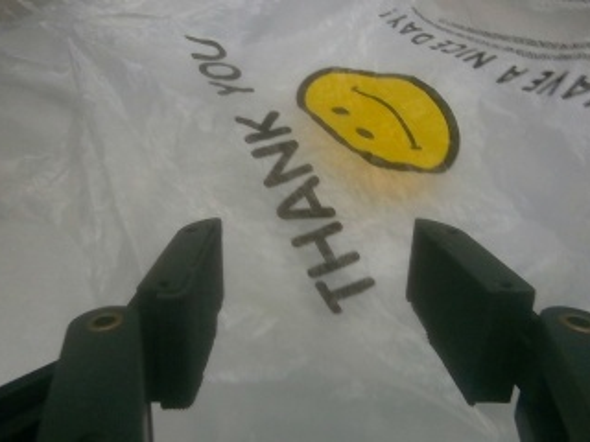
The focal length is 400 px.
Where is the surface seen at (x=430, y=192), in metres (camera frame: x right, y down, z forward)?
(0.078, -0.017, 0.235)

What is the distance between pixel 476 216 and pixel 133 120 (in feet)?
0.74

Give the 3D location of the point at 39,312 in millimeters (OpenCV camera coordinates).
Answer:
(-126, 45, 191)

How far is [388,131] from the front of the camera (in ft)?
0.87

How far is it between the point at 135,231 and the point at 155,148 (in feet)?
0.21

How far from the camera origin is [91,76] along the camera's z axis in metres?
0.29

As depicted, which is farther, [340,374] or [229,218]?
[229,218]

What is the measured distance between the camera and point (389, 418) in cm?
17.2

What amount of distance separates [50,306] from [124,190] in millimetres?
76

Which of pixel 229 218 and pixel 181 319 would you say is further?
pixel 229 218

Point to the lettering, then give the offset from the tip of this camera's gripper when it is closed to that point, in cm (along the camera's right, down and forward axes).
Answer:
[306,212], offset (0.2, -1.3, 11.7)

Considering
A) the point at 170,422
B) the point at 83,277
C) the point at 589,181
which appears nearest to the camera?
the point at 170,422

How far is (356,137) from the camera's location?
0.852 ft

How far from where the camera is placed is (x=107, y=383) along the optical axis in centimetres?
5.4

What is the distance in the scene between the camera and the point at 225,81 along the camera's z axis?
0.29m

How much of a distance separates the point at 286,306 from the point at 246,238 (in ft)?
0.15

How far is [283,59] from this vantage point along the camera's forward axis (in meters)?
0.31

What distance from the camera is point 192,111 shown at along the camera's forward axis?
0.27 m
